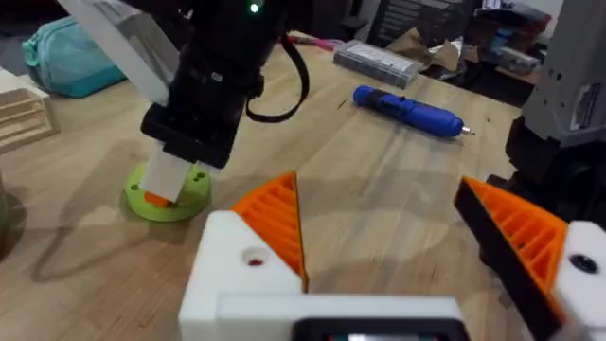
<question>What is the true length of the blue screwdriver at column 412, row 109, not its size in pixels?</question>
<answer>23 cm.</answer>
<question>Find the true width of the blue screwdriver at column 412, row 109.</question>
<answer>5 cm.</answer>
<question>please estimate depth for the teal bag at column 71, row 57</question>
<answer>49 cm.</answer>
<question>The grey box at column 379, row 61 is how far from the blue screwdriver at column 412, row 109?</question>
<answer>24 cm.</answer>
